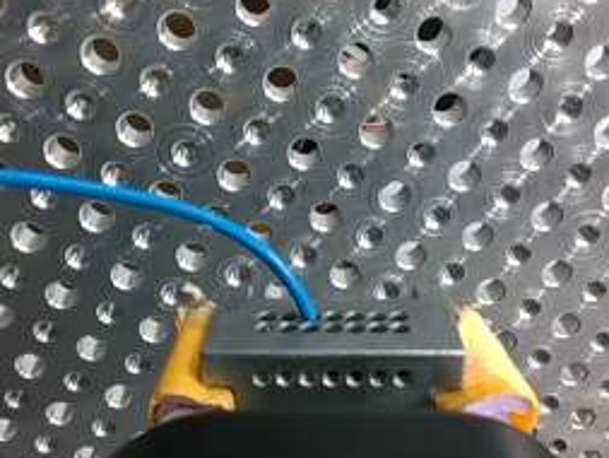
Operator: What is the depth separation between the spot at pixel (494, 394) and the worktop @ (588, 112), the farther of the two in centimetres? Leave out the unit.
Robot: 8
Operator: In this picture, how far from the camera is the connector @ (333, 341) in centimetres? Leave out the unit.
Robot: 12
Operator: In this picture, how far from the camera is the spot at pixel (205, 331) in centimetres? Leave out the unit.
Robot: 13
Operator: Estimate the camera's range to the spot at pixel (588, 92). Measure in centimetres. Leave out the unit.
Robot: 19
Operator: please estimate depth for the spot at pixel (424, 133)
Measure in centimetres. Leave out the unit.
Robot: 19
